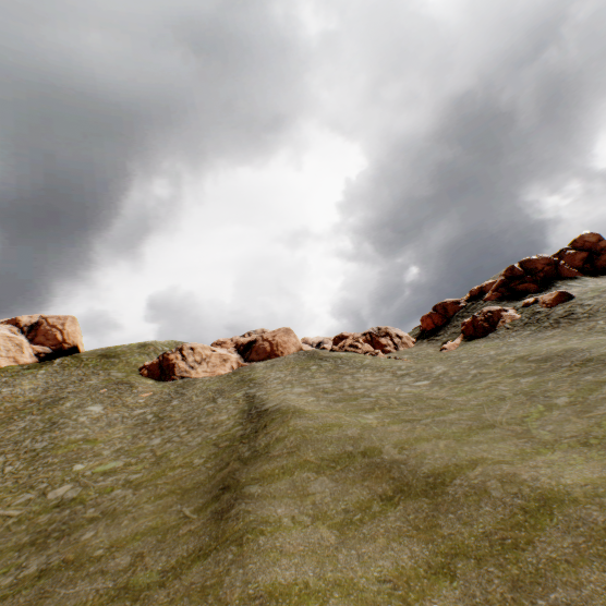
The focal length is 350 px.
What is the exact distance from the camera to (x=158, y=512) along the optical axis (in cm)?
1518

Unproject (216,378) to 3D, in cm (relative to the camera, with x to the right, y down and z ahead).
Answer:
(-1095, 971, 4507)

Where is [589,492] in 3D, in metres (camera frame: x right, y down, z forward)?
(7.58, 5.01, 9.04)

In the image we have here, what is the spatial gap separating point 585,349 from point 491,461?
15.9 m

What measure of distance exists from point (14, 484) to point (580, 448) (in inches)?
1216

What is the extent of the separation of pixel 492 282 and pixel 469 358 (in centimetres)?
2327

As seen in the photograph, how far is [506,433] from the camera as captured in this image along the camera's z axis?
14.5 meters

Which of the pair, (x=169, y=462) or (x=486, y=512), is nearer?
(x=486, y=512)

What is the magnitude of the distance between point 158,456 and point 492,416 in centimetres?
2000

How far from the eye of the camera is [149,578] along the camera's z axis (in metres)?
10.8

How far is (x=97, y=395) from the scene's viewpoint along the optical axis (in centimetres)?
4286

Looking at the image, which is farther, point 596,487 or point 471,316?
point 471,316

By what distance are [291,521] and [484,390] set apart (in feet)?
51.0

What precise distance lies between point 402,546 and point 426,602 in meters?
1.86

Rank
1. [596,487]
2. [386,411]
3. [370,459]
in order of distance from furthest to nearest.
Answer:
[386,411] > [370,459] > [596,487]

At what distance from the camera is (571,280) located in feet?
141

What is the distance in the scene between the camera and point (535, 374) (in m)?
21.7

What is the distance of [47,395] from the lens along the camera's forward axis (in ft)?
152

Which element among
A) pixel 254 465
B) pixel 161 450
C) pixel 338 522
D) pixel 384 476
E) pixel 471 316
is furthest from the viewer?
pixel 471 316

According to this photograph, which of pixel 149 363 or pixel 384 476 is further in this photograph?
pixel 149 363

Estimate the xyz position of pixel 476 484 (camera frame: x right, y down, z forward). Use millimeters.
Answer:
(5506, 5744, 10917)

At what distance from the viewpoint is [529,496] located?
31.7 ft

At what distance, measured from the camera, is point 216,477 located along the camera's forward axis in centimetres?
1666
